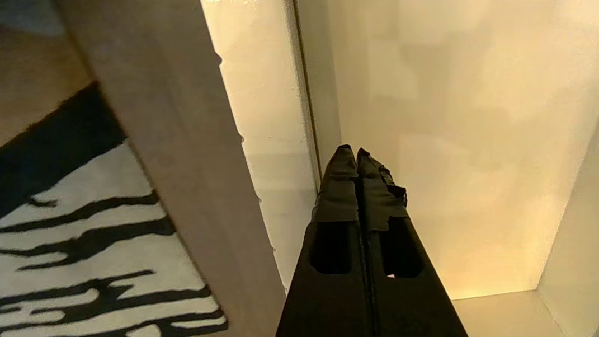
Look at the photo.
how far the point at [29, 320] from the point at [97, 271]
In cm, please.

Best guess: 17.3 centimeters.

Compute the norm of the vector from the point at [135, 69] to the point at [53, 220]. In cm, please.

roughly 28.8 centimeters

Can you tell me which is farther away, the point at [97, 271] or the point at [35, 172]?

Farther: the point at [97, 271]

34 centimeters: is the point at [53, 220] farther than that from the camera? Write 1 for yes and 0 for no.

1

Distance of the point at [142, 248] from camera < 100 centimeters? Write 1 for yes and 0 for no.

1

